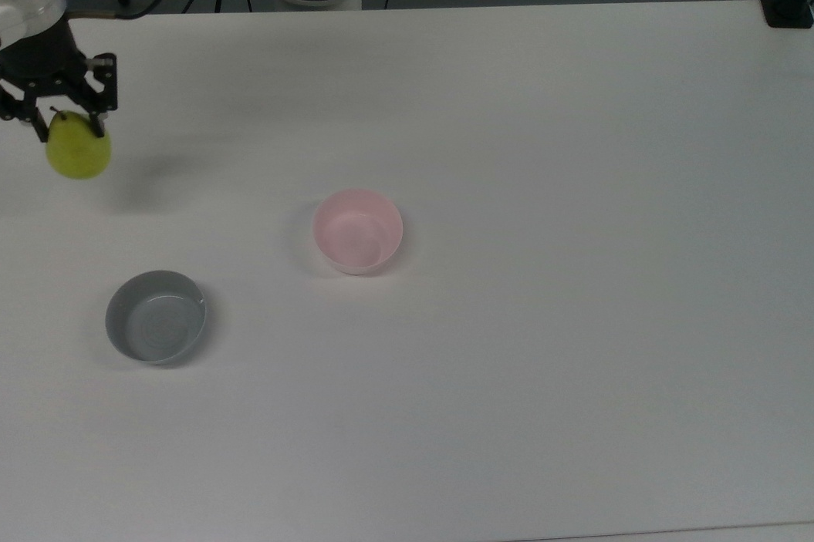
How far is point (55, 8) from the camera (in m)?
0.615
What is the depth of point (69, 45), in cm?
66.3
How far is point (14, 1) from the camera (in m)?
0.578
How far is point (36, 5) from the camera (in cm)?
59.4
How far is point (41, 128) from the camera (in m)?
0.761
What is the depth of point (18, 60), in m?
0.639
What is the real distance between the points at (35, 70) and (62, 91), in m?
0.054
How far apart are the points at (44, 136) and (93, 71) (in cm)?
11.6
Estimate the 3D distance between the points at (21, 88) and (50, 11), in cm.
12.4
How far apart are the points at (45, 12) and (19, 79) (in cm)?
11.3
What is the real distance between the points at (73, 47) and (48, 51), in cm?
3.7
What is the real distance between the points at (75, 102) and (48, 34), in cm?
10.1
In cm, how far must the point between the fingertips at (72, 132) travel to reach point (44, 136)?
3.0
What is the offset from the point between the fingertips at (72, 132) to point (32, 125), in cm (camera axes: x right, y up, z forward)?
-2.6, 0.1, -3.8
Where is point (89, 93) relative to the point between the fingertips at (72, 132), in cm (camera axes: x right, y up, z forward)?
3.5, 3.6, -3.6
